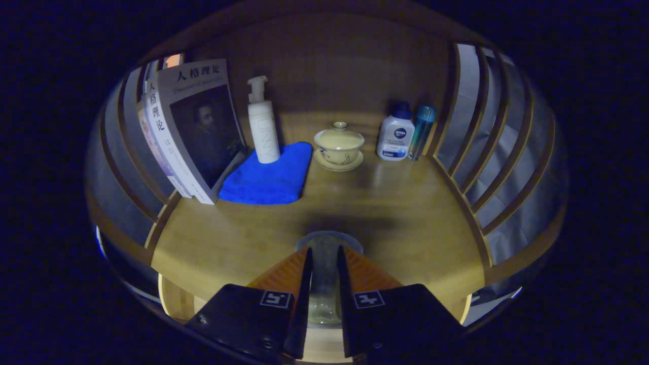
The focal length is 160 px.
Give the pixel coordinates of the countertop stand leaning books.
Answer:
(195,132)

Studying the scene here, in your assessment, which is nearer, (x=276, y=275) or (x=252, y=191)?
(x=276, y=275)

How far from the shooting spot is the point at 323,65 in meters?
0.188

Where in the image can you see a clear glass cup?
(324, 294)

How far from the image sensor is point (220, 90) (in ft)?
0.596

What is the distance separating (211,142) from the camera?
0.201 metres

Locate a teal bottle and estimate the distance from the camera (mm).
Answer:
(421, 132), 254 mm

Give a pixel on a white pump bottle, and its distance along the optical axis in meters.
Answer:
(263, 121), 0.232 meters

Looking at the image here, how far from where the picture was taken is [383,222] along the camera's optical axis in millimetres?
195

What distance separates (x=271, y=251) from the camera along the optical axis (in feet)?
0.535

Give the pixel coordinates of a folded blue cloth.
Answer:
[268, 177]

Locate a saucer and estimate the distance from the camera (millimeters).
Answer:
[339,167], 265 millimeters

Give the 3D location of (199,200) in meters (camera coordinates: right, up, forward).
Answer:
(-0.219, -0.030, 0.209)

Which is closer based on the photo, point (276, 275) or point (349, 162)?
point (276, 275)

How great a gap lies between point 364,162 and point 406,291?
261mm

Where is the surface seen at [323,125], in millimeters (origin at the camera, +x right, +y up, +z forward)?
(-11, 123, 278)

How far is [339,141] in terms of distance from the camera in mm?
235

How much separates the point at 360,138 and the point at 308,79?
144 millimetres

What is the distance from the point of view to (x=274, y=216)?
202 mm

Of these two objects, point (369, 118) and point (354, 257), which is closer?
point (354, 257)

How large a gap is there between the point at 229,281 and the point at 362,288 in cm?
15.1

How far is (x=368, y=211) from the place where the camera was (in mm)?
210

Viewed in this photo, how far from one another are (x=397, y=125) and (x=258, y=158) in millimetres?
249
